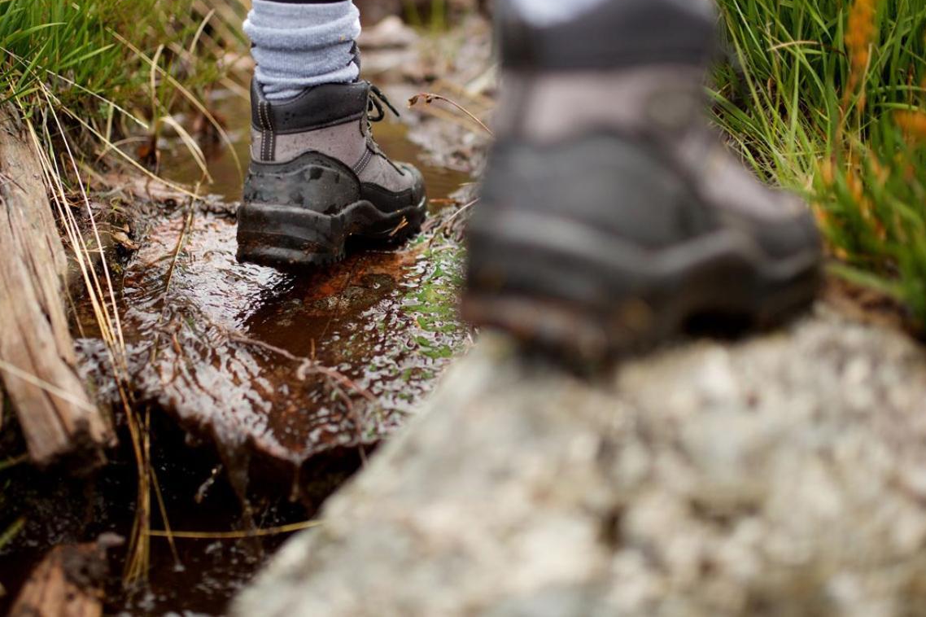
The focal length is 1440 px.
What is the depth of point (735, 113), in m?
1.215
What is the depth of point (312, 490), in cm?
104.7
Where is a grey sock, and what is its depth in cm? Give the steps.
Position in the image: (303, 45)
Opposite edges: (251, 50), (357, 38)
Apparent size = √((357 - 251)² + (50 - 38)²) = 107 px
Actual size ≈ 8.9 cm
Distance = focal length · actual size / apparent size = 1440 · 8.9 / 107 = 119.8 cm
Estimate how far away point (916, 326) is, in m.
0.879
